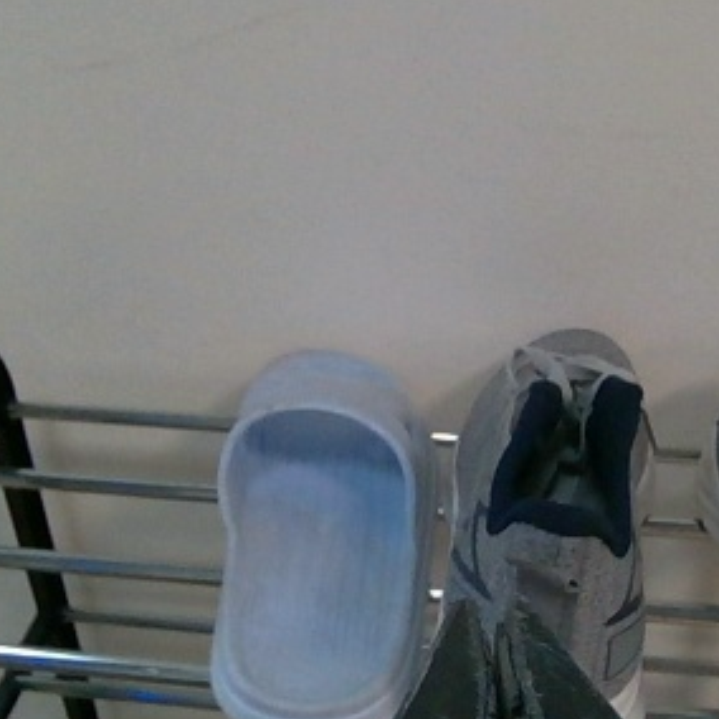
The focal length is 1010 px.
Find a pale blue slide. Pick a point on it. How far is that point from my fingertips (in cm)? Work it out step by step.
Where the fingertips would meet: pixel (490, 628), depth ≈ 10.0 cm
Pale blue slide: pixel (322, 545), depth ≈ 46.9 cm
Forward = object depth − fingertip depth = 46.9 − 10.0 = 36.9 cm
Right of the fingertips ≈ -4.9 cm
Down from the fingertips ≈ 4.4 cm
Straight-line distance = √(forward² + right² + down²) = √(36.9² + (-4.9)² + 4.4²) = 37.5 cm
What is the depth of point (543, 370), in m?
0.433
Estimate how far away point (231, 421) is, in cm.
58.8
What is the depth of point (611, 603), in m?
0.337
